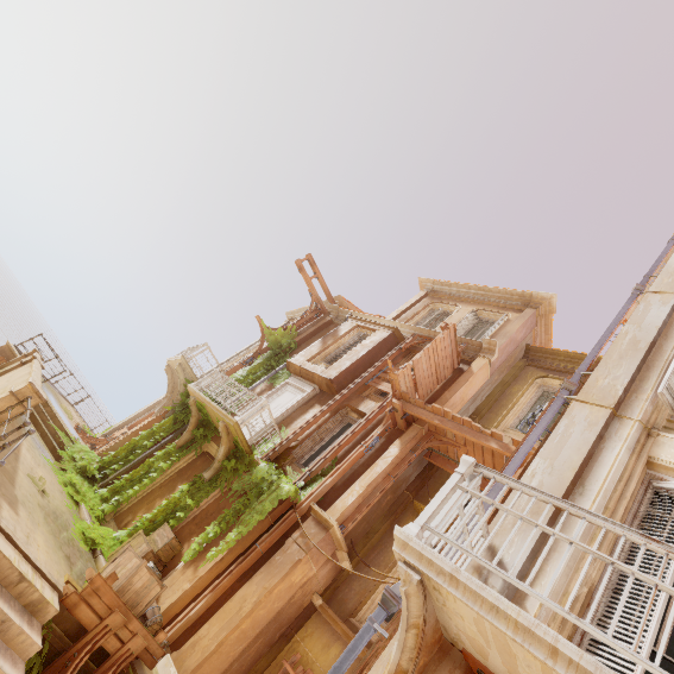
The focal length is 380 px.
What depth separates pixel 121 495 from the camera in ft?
39.0

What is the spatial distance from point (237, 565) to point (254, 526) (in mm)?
982

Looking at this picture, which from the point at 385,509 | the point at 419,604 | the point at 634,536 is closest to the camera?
the point at 634,536

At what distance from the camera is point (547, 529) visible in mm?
3289

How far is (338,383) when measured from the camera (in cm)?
1436

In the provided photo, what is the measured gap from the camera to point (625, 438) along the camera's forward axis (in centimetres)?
536

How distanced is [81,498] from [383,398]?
9960mm

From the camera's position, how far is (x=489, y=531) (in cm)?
456

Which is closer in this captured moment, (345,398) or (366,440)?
(366,440)

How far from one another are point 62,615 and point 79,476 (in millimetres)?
6823

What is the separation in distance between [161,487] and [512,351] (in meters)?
13.5

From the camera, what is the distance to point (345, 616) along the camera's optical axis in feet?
30.9

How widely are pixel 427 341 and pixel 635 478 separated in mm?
10698

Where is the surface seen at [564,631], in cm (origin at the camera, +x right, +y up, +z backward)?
(223, -291, -385)

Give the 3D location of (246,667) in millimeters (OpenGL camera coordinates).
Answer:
(-2037, -7428, -8506)

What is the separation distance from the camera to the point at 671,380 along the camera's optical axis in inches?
235

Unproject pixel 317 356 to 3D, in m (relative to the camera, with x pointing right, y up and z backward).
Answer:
(-0.83, -0.84, -16.14)

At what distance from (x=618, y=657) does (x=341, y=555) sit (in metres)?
7.12

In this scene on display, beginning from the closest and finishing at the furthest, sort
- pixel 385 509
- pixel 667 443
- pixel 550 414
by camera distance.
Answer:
pixel 667 443
pixel 550 414
pixel 385 509

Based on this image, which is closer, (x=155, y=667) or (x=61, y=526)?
(x=155, y=667)

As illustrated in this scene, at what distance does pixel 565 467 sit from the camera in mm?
5137

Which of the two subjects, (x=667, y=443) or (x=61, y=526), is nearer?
(x=667, y=443)

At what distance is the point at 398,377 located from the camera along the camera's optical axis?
1155 cm
